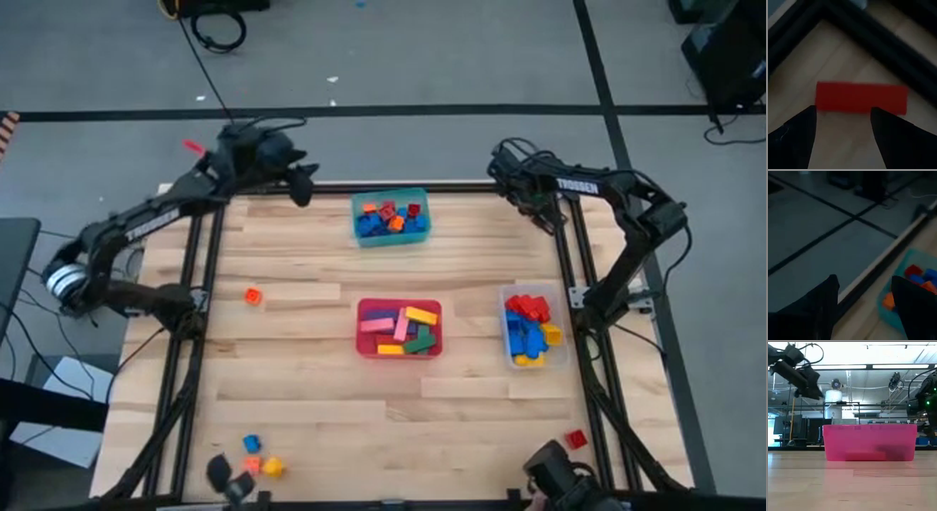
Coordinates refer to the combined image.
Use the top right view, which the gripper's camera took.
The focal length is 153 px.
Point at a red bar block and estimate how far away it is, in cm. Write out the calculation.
Location: (861, 97)
Opposite edges: (816, 96), (907, 100)
Size in the image = sqrt((907 - 816)^2 + (100 - 96)^2) = 91 px
True size ≈ 7.5 cm
Depth = focal length * true size / size in the image = 153 * 7.5 / 91 = 12.6 cm
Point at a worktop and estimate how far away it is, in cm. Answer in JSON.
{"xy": [834, 47], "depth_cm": 14.6}
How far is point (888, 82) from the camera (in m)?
0.141
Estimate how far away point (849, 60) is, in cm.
14.4
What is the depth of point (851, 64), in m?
0.144
